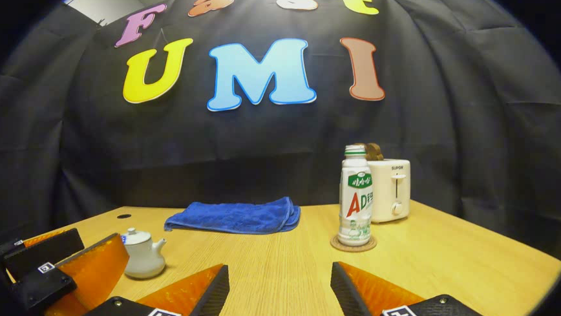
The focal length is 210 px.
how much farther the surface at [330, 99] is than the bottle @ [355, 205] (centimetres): 31.5
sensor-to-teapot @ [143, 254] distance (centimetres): 21.3
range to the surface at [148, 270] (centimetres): 21.2
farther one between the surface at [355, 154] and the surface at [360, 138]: surface at [360, 138]
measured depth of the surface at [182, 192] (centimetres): 64.5
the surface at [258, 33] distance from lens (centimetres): 64.2
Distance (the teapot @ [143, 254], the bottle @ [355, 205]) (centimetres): 34.8
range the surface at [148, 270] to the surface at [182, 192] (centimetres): 45.8
